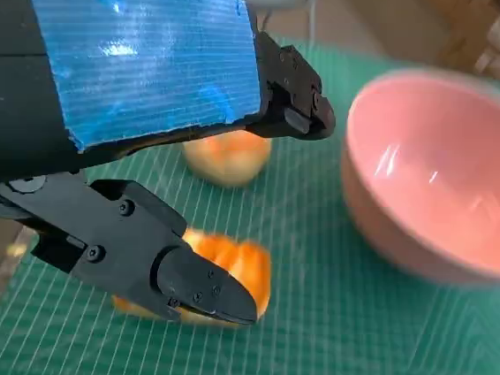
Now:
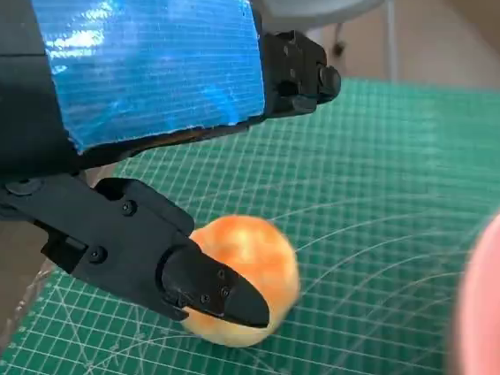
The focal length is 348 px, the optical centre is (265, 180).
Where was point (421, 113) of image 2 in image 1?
[338, 65]
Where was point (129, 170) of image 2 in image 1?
hidden
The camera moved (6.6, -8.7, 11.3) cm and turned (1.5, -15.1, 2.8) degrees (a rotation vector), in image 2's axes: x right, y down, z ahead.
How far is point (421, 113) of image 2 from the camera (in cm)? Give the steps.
Same point in image 1: (338, 65)
Lens distortion: small
Corrected for the turn = (338, 65) rotated by (-1.5, 15.1, -2.8) degrees = (434, 59)
Parallax in y = 59 - 113 = -54 px
Pixels from centre = 59 - 180 = -121 px
Depth = (focal length * move down - pixels from centre * move ahead) / parallax = (348 * (-8.7) - (-121) * 11.3) / (-54) = (-3027.6 - (-1367.3)) / (-54) = -1660.3 / (-54) = 30.7 cm
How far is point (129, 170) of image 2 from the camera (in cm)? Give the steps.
Same point in image 1: hidden, so can't triangulate
Depth ~ 28.8 cm
